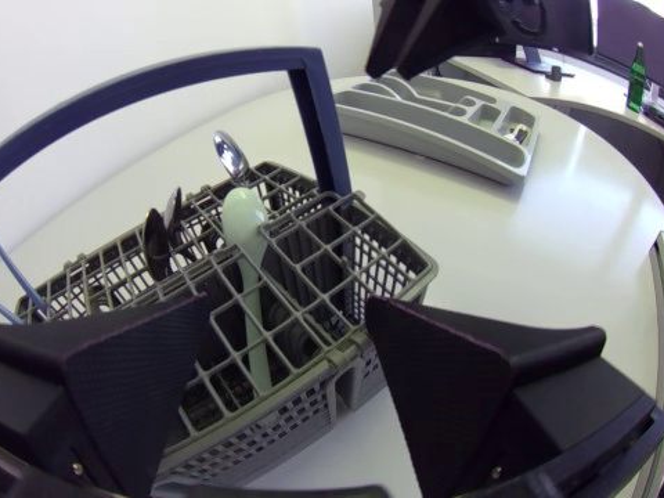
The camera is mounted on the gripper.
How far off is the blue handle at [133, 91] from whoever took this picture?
6.7 centimeters
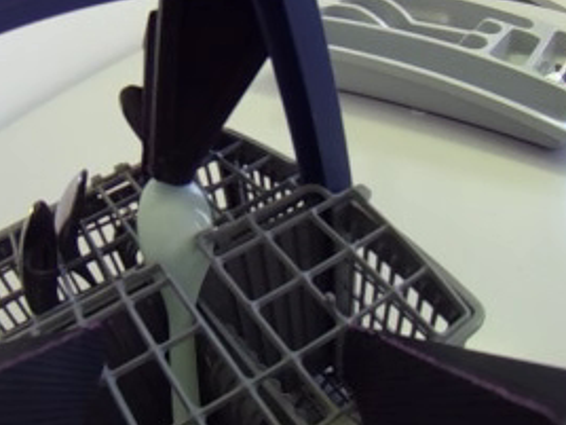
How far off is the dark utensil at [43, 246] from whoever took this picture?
16.2 centimeters
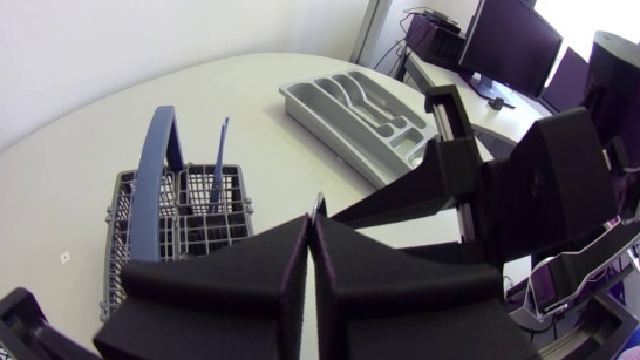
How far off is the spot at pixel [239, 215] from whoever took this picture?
25.1 centimeters
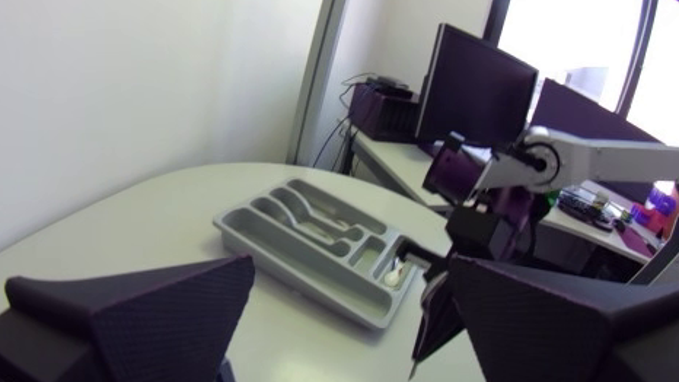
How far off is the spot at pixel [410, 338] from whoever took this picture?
50.3 centimeters
